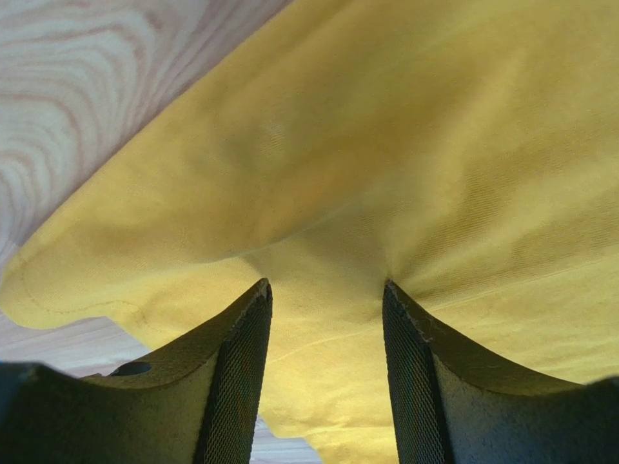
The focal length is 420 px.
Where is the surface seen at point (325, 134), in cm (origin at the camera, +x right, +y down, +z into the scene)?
(0.4, -2.5, 10.9)

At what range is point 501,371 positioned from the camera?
0.07 m

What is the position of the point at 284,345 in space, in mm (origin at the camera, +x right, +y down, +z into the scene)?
(-11, 52, 190)

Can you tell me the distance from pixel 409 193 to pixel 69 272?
0.438ft

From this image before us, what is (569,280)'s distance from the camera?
0.13 m

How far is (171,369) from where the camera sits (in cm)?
7.3

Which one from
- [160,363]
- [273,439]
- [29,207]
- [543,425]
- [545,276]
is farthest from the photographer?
[273,439]

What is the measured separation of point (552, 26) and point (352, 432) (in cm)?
23.4

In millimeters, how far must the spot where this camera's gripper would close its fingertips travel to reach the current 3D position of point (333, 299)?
11

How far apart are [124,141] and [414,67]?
0.279ft

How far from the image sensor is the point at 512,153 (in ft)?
0.33

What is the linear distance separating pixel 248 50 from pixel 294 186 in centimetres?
3.9

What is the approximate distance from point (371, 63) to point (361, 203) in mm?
41

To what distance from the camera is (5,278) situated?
19.0 centimetres

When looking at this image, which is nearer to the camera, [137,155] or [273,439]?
[137,155]

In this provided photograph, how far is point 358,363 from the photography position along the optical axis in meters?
0.19

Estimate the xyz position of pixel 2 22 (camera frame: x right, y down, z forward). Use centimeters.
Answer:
(-7.5, -5.1, 10.5)

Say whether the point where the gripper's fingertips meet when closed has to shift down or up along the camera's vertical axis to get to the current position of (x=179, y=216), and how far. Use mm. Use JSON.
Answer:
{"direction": "up", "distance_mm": 25}

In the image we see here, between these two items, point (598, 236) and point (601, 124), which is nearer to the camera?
point (601, 124)

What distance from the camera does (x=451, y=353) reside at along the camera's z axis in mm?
82

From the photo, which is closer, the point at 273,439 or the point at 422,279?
the point at 422,279

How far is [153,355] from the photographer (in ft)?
0.28

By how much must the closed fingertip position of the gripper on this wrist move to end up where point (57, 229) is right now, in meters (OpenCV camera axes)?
(-0.099, -0.021, 0.009)

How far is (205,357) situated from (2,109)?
104mm

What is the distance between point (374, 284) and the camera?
14.7cm

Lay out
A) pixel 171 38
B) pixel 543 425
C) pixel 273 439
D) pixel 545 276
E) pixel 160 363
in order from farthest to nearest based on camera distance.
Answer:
pixel 273 439 → pixel 545 276 → pixel 171 38 → pixel 160 363 → pixel 543 425

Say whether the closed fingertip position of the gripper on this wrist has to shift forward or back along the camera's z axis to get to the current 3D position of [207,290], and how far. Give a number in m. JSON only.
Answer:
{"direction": "forward", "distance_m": 0.021}
